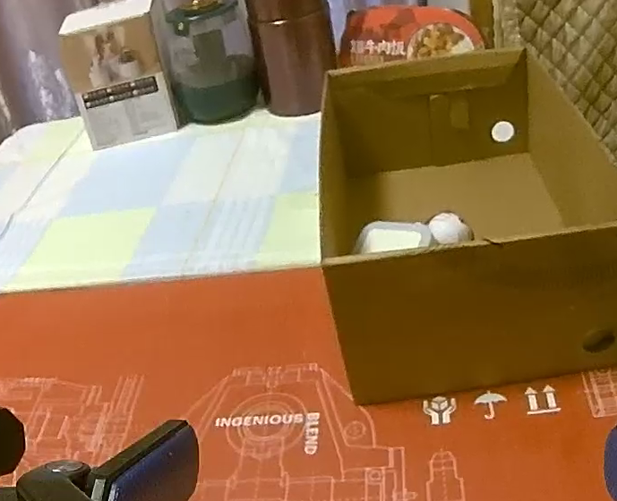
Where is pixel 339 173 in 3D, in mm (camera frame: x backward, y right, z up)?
(-646, 30, 75)

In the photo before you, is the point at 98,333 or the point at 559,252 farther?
the point at 98,333

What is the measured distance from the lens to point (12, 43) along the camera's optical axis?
1.81 metres

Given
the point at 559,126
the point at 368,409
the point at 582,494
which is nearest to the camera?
the point at 582,494

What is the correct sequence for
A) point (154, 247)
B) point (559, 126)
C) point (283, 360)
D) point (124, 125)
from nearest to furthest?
point (283, 360) → point (559, 126) → point (154, 247) → point (124, 125)

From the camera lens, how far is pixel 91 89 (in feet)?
2.88

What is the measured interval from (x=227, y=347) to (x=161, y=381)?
6.2 centimetres

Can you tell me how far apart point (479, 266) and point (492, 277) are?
0.01m

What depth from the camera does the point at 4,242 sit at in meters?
0.78

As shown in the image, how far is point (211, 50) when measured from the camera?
0.87m

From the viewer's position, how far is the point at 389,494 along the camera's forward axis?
411mm

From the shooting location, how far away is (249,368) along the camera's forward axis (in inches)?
20.98

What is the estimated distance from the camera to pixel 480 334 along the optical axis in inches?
17.06

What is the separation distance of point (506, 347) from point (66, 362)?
1.264 ft

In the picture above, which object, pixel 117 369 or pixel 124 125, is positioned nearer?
pixel 117 369

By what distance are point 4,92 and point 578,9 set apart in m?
1.72

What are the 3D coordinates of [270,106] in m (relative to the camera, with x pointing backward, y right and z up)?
(-0.921, -0.055, 0.199)

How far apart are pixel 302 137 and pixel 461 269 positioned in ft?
1.58

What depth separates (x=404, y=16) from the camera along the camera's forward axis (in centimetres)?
82.6

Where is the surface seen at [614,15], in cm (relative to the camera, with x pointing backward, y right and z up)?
(-82.5, 41.6, 33.3)

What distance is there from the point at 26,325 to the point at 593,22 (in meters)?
0.81

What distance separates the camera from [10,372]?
581 millimetres

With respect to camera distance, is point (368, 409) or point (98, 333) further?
point (98, 333)
